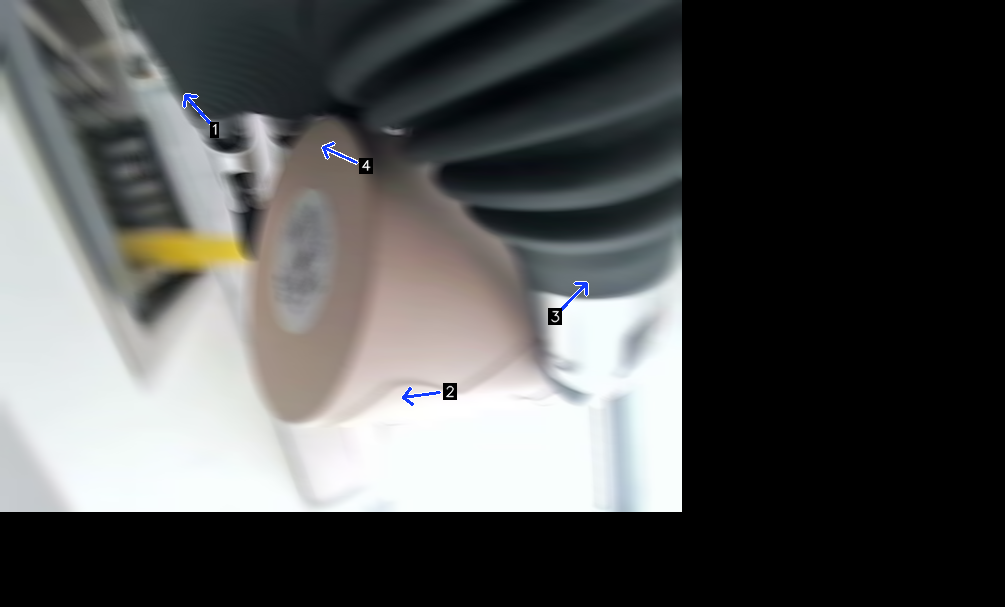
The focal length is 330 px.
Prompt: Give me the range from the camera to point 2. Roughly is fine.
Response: 8cm

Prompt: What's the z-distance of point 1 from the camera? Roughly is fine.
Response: 8cm

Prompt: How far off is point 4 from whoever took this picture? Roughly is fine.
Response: 8cm

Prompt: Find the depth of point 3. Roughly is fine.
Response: 6cm

